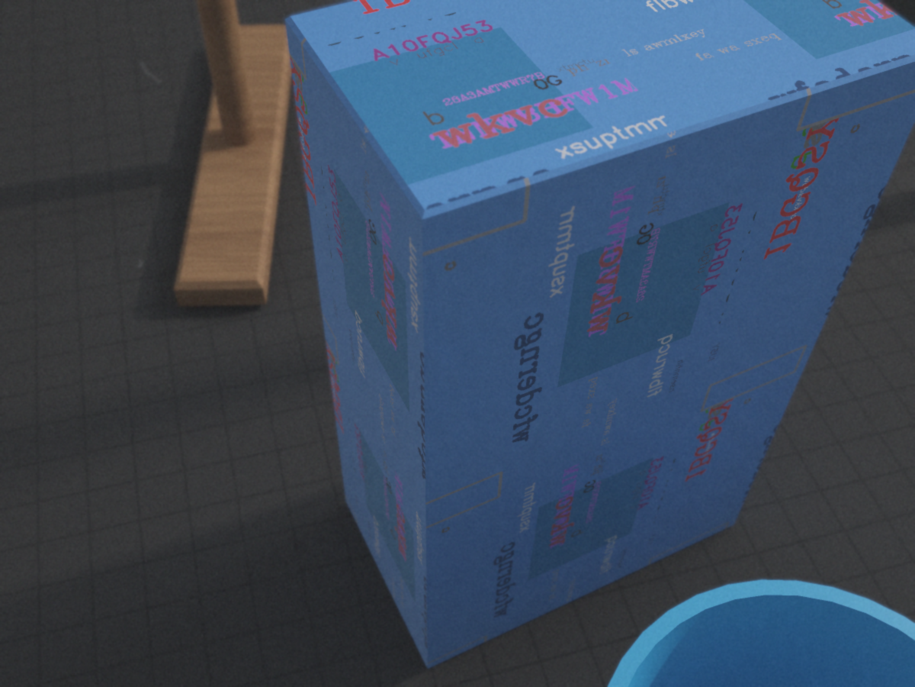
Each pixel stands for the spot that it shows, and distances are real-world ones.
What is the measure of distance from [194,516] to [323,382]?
61 millimetres

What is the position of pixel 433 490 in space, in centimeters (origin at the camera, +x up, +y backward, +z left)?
(-2.9, -19.8, 0.5)

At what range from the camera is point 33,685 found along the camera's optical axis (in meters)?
0.260

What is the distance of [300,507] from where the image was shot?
0.296 m

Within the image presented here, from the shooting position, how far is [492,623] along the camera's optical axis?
26.2 centimetres

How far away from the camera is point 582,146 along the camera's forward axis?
5.99 inches

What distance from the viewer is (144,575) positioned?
281 millimetres

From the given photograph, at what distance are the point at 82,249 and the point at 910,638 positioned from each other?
11.79 inches

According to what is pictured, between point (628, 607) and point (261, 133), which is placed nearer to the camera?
point (628, 607)

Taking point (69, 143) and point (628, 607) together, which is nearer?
point (628, 607)

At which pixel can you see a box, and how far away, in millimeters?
(576,270), 168 millimeters

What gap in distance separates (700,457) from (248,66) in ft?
0.882

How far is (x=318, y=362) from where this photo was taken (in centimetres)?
33.2

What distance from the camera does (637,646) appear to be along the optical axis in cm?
17.6

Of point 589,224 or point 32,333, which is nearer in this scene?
point 589,224

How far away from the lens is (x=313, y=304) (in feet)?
1.144

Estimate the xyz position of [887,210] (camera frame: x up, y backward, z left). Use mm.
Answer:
(51, -386, -166)

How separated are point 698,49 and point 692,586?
165 mm
